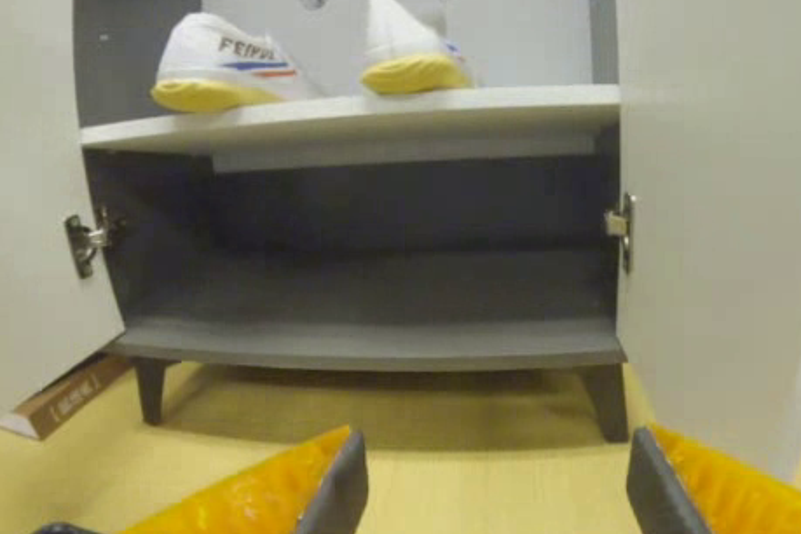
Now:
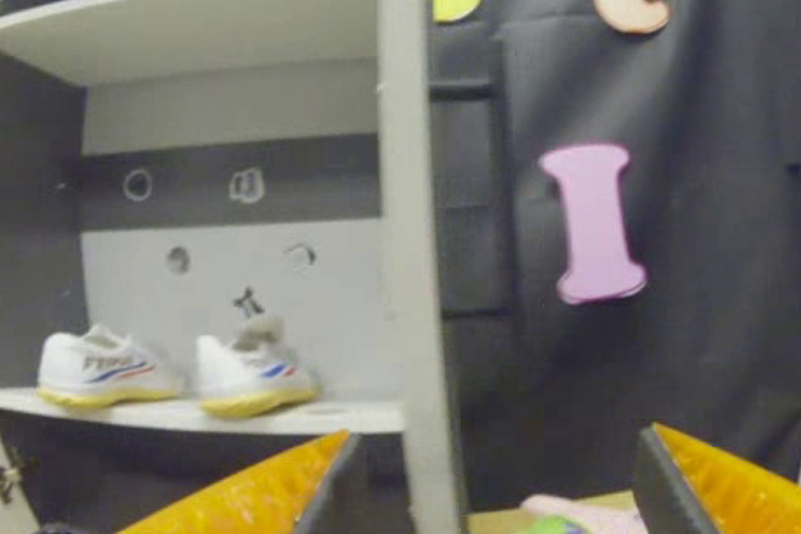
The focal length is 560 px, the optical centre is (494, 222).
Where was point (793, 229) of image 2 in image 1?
out of view
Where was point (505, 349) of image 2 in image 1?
hidden
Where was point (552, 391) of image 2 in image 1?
hidden
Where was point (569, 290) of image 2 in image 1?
hidden
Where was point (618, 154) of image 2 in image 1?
out of view
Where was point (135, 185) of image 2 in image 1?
out of view
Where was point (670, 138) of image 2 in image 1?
out of view
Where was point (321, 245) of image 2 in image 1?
out of view
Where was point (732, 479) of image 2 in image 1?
on the gripper
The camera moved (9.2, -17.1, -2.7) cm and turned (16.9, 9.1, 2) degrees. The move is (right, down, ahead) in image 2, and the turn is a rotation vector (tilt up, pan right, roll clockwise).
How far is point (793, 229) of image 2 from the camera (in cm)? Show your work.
Match in image 1: out of view, so can't triangulate
Depth by eye ≈ 97.6 cm
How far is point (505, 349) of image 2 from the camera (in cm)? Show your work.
Match in image 1: hidden, so can't triangulate
Depth by eye ≈ 92.1 cm
